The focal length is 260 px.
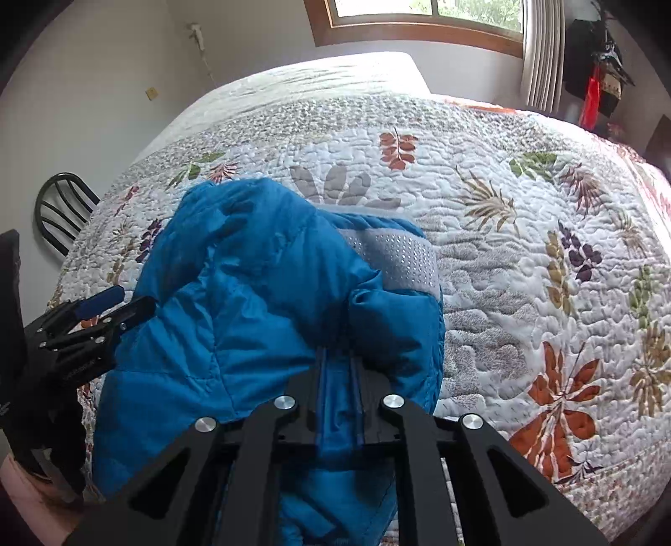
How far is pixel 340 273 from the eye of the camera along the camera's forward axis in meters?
0.13

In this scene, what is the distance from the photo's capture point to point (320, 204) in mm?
266

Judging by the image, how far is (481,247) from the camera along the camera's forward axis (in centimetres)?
20.4

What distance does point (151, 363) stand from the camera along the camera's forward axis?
113 mm

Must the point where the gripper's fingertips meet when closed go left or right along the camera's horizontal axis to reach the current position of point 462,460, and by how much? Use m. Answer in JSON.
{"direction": "right", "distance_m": 0.035}

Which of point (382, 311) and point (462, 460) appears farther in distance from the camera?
point (382, 311)

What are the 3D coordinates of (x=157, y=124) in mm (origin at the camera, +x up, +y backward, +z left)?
(1068, -1140, 1175)

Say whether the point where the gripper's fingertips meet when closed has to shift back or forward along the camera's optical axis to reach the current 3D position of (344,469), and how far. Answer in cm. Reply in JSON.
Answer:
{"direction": "back", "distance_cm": 4.2}

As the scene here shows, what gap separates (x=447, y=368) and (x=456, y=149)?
29.1 centimetres

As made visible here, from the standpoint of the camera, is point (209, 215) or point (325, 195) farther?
point (325, 195)

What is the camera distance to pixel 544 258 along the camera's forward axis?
0.20 meters

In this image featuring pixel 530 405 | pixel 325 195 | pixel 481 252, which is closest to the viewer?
pixel 530 405

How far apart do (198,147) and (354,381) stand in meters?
0.59

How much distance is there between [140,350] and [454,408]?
208mm

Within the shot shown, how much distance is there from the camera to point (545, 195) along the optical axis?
249 millimetres

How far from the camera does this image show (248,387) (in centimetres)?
10.9

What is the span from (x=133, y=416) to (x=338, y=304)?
13.2 centimetres

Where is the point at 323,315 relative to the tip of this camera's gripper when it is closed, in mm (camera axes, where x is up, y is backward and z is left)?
(22, 3, 7)

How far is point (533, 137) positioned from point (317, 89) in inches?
19.97

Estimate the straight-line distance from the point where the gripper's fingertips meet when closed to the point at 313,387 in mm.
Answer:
43

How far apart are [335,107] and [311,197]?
275mm

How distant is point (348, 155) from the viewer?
314mm

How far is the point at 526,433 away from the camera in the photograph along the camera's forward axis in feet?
0.43

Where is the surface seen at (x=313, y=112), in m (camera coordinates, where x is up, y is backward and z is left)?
(0.331, -0.409, 0.041)

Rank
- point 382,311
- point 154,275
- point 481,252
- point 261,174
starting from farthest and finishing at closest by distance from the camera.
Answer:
point 261,174 > point 481,252 > point 154,275 > point 382,311

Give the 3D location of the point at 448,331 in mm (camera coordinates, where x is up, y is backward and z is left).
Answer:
(-34, -179, -85)

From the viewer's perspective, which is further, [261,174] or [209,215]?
[261,174]
